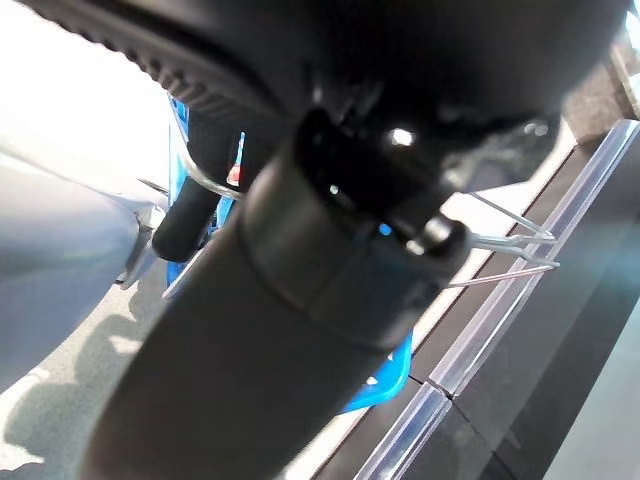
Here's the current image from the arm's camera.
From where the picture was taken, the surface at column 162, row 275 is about 0.40 m away.
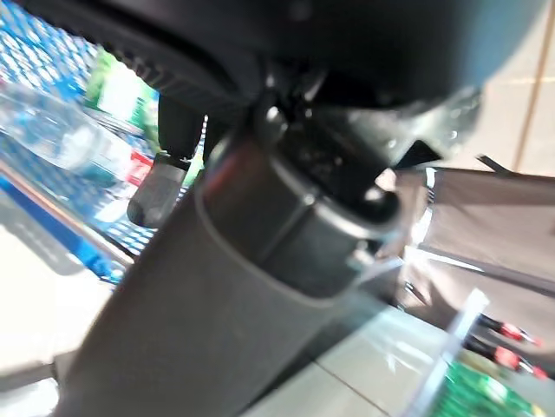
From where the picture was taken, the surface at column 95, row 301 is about 0.48 m away.
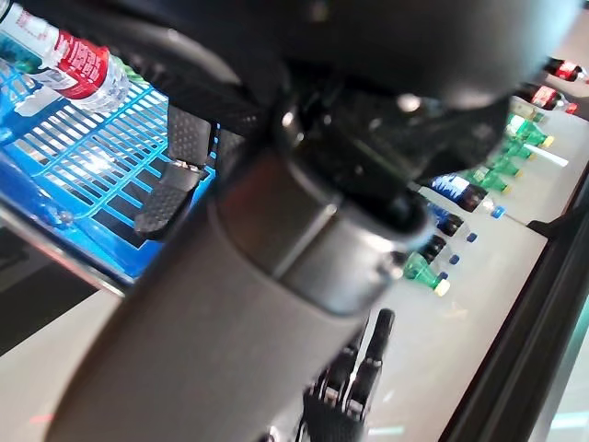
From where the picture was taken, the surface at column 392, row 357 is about 0.60 m away.
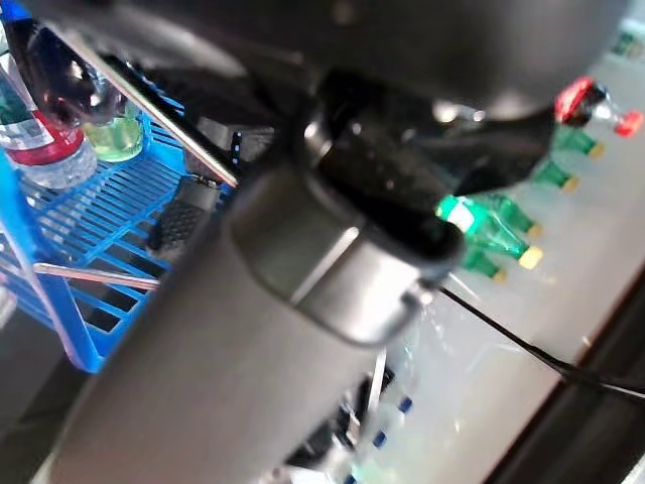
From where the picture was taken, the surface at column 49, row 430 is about 0.72 m away.
